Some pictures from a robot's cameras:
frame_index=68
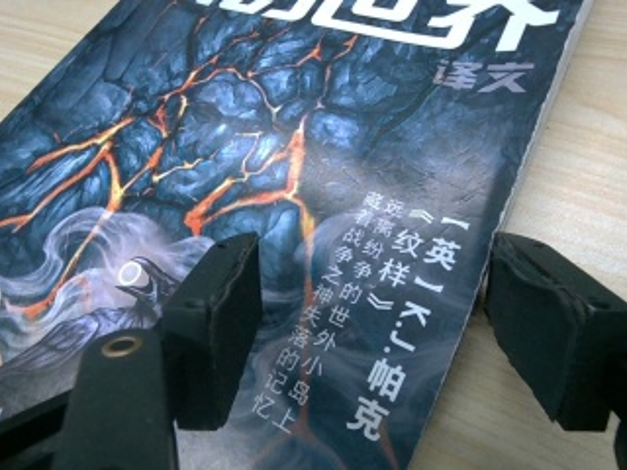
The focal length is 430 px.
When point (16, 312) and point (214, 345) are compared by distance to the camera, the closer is point (214, 345).
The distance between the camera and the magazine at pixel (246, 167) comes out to 14 cm.
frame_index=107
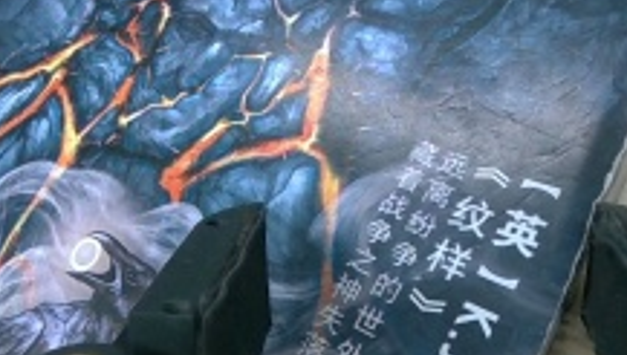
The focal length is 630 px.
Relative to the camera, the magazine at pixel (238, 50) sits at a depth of 14 cm.
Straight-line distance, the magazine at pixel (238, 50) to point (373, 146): 5 cm.
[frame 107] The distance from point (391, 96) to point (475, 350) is 5 cm.
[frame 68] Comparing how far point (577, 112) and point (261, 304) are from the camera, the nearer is point (261, 304).
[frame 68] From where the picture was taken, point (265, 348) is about 10 cm away.
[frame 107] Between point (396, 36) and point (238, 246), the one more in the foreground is point (238, 246).
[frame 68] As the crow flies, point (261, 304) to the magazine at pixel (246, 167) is 6 cm.
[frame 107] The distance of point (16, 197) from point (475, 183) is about 10 cm.
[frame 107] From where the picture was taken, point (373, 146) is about 11 cm away.
